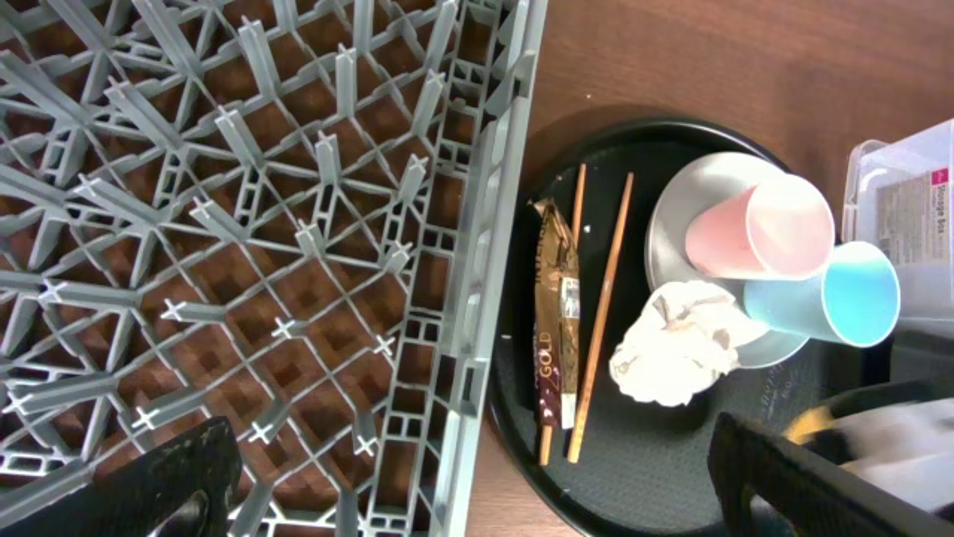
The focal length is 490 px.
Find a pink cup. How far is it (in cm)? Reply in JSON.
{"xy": [760, 237], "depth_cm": 33.8}
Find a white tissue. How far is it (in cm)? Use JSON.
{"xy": [674, 355], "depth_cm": 35.3}
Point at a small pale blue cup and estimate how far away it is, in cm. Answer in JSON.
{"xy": [839, 306], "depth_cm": 36.6}
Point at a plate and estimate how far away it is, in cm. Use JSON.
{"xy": [707, 181], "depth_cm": 41.6}
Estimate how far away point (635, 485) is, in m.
0.38
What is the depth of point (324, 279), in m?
0.34
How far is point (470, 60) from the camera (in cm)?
39.1
